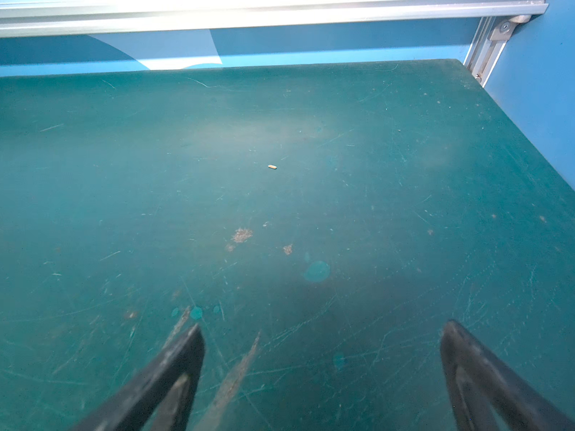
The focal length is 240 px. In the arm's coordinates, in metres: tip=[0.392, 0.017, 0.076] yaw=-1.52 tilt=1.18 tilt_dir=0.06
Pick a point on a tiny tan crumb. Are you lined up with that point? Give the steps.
Tiny tan crumb: at (272, 166)
Where the gripper would land if it went straight down: (315, 365)
Gap right in the picture ≈ -0.043 m
Gap up in the picture ≈ 0.161 m
Picture right, in the arm's axes = (cos(yaw), sin(yaw)) = (cos(-1.52), sin(-1.52)) = (0.051, -0.999)
Picture up, in the arm's axes = (-sin(yaw), cos(yaw)) = (0.999, 0.051)
Move = gap right × picture right + gap up × picture up = -0.043 × (0.051, -0.999) + 0.161 × (0.999, 0.051) = (0.159, 0.051) m
Goal = tip + move = (0.392, 0.017) + (0.159, 0.051) = (0.551, 0.068) m
Length of the move = √(0.159² + 0.051²) = 0.167 m
Lined up (within 0.02 m)? 0.167 ≥ 0.02, so no
